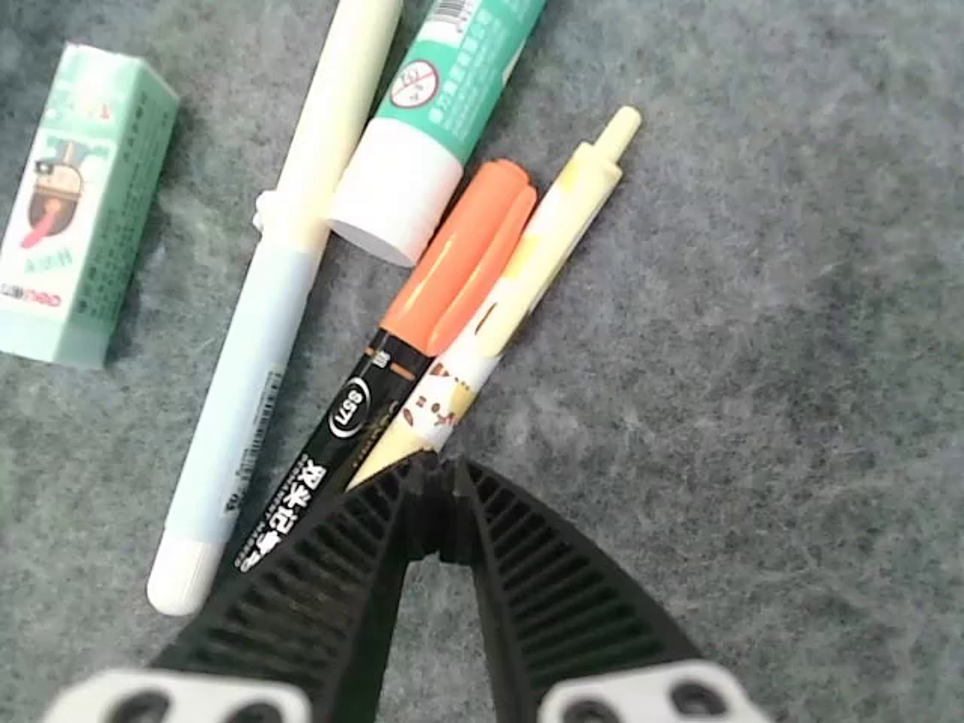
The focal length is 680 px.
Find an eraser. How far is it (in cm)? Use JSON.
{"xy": [85, 204], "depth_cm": 12.4}
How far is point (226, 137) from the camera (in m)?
0.14
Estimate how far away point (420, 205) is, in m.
0.13
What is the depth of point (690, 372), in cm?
13.7
